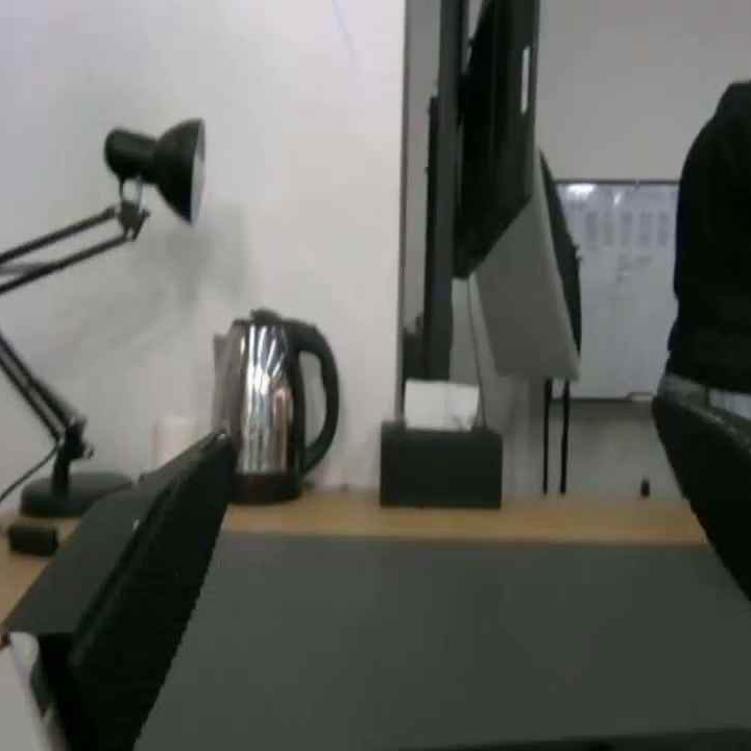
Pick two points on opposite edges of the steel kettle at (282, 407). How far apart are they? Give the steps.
Physical size ≈ 19.8 cm
Endpoints: (213, 405), (338, 410)
Size in pixels = √((338 − 213)² + (410 − 405)²) = 125 px
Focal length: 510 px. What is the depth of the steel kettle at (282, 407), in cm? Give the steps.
Distance from the camera = focal length × physical size / size in pixels = 510 × 19.8 / 125 = 80.8 cm
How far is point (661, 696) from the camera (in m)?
0.35
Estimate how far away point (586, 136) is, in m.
2.90
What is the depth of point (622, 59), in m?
2.87
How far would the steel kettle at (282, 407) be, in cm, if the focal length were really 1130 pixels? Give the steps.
Distance from the camera = focal length × physical size / size in pixels = 1130 × 19.8 / 125 = 179.0 cm
